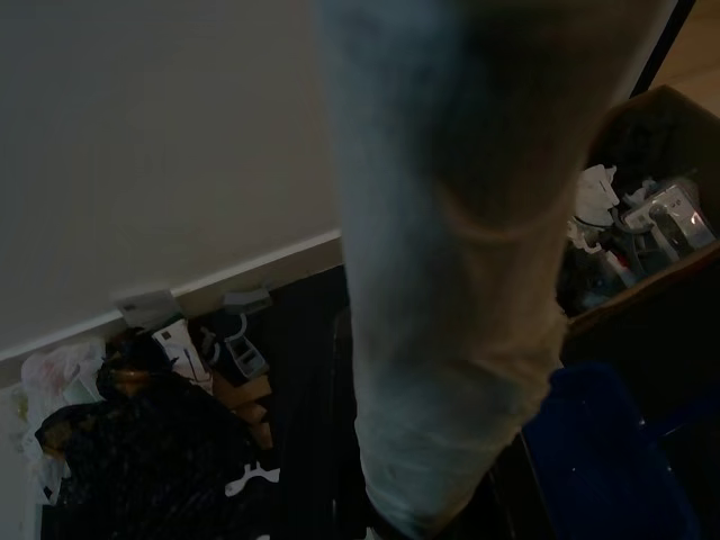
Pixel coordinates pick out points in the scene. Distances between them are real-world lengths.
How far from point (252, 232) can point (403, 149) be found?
583 millimetres

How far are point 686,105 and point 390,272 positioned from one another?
2.648 ft

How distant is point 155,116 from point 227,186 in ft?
0.42

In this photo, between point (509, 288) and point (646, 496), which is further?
point (646, 496)

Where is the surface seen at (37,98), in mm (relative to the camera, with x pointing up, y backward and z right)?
(148, -400, -287)

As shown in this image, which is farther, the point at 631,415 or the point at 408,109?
the point at 631,415

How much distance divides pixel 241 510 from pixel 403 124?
0.64 m

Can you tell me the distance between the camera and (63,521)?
601 mm

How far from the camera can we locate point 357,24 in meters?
0.09

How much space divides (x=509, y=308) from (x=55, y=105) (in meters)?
0.46

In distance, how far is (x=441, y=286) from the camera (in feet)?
0.33

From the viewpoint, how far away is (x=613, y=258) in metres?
0.65

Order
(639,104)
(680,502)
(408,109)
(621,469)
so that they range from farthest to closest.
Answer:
1. (639,104)
2. (621,469)
3. (680,502)
4. (408,109)

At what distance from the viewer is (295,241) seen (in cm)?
70.6

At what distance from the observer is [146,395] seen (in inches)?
23.09

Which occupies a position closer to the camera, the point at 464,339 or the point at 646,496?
the point at 464,339

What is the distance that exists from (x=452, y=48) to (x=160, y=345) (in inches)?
27.37

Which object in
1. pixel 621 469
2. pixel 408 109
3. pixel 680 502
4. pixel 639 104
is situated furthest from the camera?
pixel 639 104

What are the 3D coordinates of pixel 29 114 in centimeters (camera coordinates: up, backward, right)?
(13.7, -40.9, -30.0)

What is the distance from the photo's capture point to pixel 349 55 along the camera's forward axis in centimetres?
9.3

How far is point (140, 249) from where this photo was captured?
603 millimetres

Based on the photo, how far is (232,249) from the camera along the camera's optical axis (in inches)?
26.35

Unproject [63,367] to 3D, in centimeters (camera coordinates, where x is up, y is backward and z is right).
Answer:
(-15.0, -68.0, -44.9)
